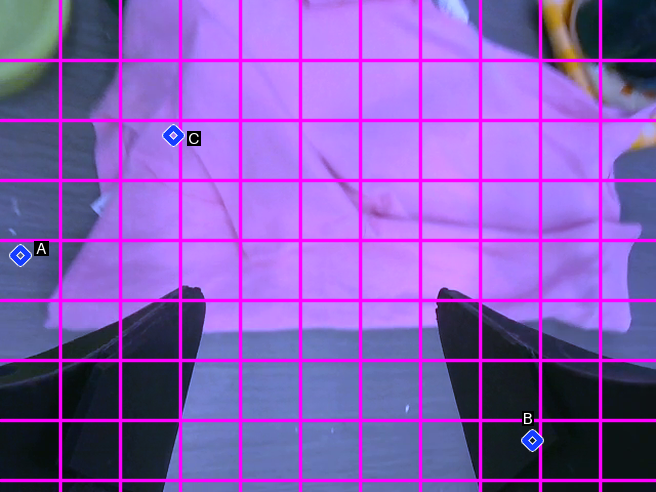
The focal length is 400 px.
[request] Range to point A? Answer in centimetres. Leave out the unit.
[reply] 27.3
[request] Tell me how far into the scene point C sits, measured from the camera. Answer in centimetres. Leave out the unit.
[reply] 28.8
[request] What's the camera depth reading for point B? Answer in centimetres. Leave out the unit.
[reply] 8.2
